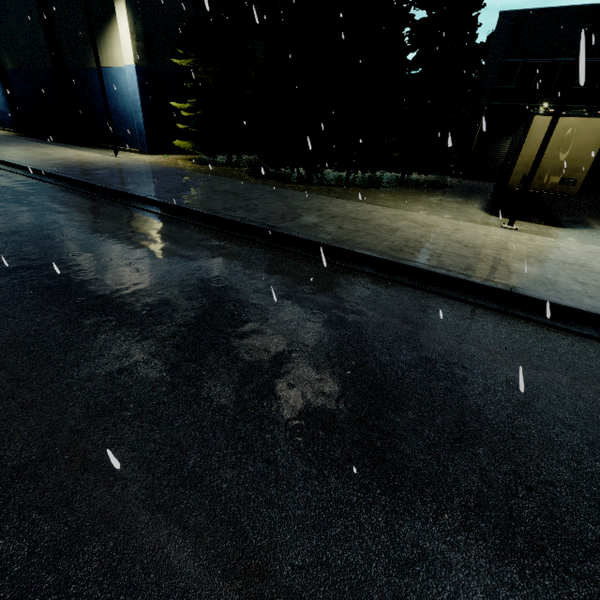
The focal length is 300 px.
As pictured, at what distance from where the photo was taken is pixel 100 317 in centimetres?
421

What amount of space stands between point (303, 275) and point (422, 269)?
2.37 meters

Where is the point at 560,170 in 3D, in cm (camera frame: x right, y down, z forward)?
(898, -448, 1036)

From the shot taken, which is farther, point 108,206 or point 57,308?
point 108,206

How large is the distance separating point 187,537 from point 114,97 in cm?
2869

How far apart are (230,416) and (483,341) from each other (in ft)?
12.2

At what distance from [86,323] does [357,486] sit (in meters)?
3.91

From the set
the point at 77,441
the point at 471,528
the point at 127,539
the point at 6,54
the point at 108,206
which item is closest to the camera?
the point at 127,539

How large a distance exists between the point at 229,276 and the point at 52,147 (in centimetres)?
2271

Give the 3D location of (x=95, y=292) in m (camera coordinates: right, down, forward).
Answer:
(-3.28, -0.13, 4.80)

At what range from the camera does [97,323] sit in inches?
160

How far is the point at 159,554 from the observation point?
1970mm

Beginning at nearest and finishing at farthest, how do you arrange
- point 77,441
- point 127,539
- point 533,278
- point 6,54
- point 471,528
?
1. point 127,539
2. point 471,528
3. point 77,441
4. point 533,278
5. point 6,54

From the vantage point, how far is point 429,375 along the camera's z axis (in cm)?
368

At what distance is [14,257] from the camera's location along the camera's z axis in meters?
5.67

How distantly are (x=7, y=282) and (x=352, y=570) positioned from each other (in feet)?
20.3

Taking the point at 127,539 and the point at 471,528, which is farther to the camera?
the point at 471,528

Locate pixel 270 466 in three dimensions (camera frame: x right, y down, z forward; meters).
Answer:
(-0.25, 1.41, 2.54)

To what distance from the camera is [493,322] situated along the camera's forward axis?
16.0ft

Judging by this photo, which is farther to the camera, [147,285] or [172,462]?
[147,285]

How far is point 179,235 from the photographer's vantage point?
743cm

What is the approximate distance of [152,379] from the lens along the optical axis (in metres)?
3.29

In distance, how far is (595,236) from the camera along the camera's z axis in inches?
403
